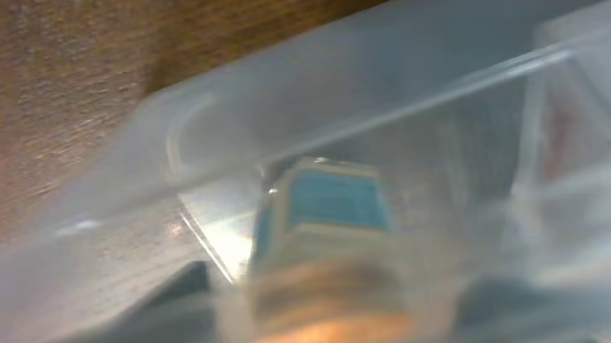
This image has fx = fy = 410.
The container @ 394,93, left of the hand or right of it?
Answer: Right.
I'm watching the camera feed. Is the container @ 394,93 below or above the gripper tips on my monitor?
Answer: Above.
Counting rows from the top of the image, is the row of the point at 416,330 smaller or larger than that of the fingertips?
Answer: Larger.
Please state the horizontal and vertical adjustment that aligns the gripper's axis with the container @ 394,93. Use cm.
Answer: Right 1.7 cm; up 2.8 cm.
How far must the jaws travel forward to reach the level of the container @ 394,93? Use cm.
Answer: 5.1 cm.
